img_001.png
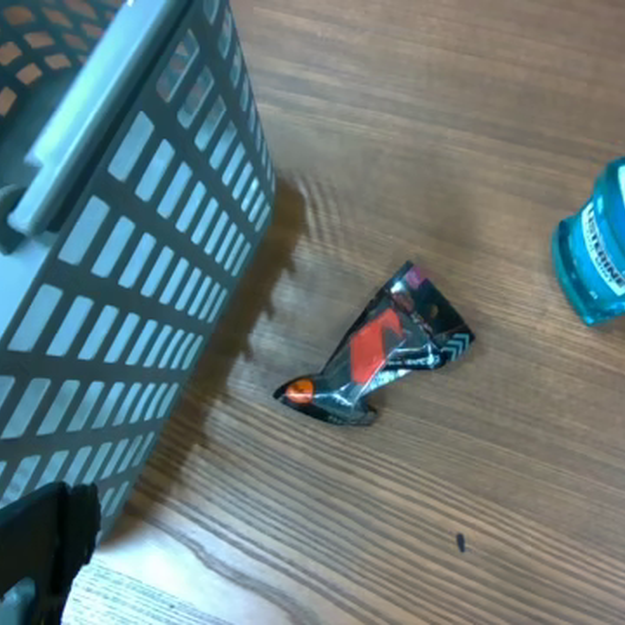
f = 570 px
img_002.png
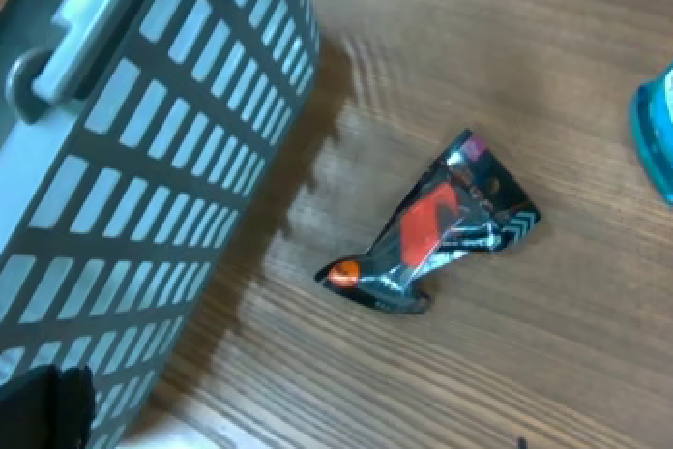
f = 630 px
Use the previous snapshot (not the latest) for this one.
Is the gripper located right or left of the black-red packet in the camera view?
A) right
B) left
B)
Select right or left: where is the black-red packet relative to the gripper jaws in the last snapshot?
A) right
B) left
A)
